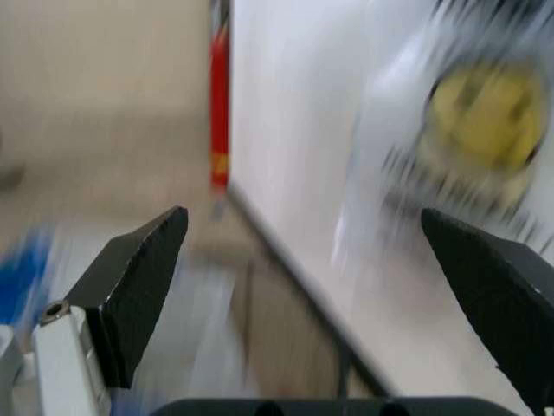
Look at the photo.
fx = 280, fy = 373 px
The spot at (106, 352) closer than 3.1 centimetres to the lens?
A. Yes
B. No

B

Where along the depth axis is the spot at (112, 323), counting from the camera?
A. 1.6 centimetres
B. 3.3 centimetres
C. 14.9 centimetres
D. 7.0 centimetres

D

what's the real distance the spot at (112, 323) to the spot at (106, 352)
In cm, please.

0.6 centimetres.

